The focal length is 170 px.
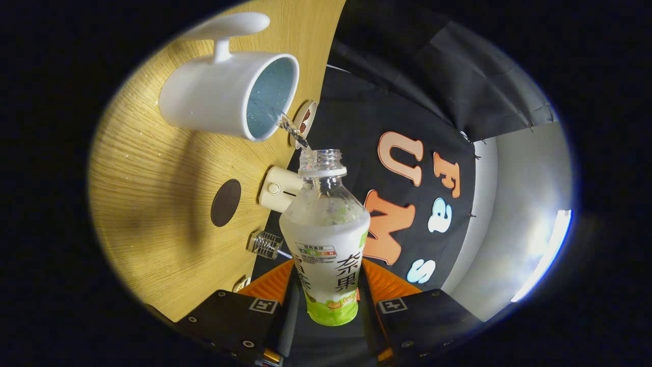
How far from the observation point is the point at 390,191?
0.76 metres

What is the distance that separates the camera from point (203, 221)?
182mm

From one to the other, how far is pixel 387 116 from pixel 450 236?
0.95 meters

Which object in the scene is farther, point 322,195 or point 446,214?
point 446,214

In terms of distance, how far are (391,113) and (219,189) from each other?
0.95 metres

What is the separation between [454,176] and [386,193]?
0.61m

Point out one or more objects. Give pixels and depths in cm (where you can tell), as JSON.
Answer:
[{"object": "bottle", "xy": [328, 244], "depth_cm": 8.4}, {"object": "cup", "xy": [229, 95]}, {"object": "wooden counter", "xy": [153, 204]}, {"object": "dark round coaster", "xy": [225, 202]}]

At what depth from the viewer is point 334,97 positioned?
0.76 m

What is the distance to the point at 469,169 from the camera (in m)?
0.99

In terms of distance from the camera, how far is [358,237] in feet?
0.29

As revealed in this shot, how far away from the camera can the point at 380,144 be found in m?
0.78

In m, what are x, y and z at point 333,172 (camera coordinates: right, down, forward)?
(0.002, -0.011, 0.090)

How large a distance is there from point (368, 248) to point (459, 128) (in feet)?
3.97

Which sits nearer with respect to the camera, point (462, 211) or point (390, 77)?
point (390, 77)

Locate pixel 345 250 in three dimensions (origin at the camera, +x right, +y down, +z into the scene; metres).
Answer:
(0.008, 0.039, 0.088)

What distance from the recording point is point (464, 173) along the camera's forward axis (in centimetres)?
95.4

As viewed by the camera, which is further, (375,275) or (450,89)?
(450,89)

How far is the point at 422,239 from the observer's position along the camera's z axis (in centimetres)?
78.5
